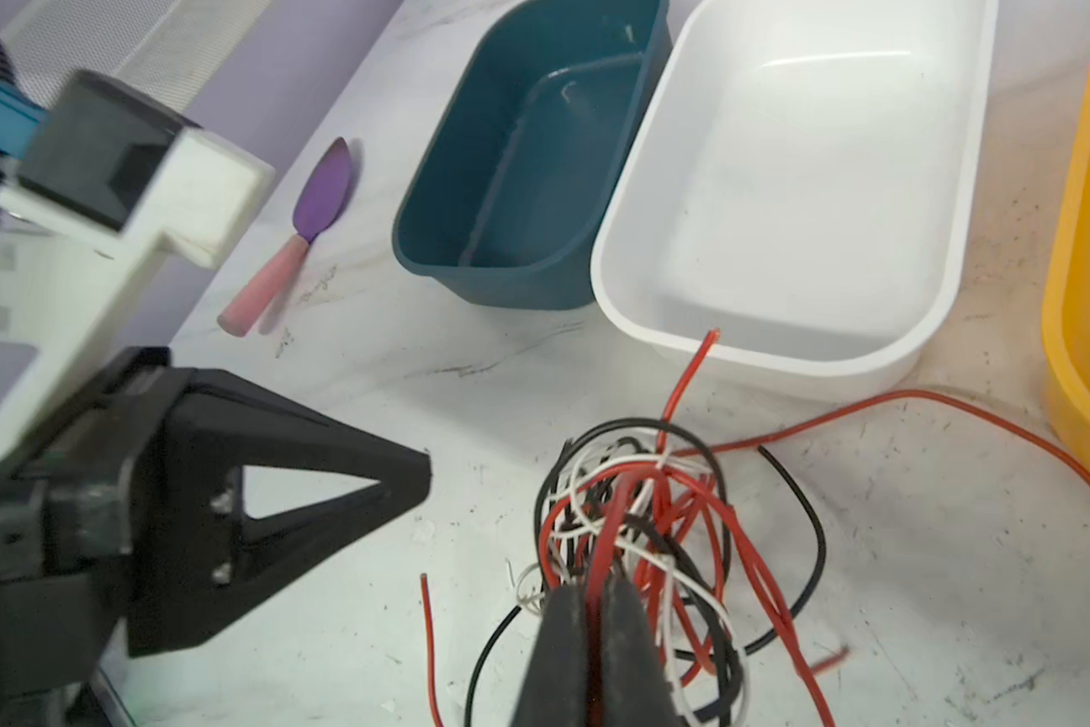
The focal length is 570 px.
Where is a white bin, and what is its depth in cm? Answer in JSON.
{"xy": [785, 225], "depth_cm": 32.8}
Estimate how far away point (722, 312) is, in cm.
31.9
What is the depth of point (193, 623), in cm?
16.1
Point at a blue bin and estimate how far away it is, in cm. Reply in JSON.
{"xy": [505, 204], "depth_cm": 44.3}
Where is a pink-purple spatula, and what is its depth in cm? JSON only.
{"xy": [325, 187], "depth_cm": 56.3}
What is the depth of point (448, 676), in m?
0.29
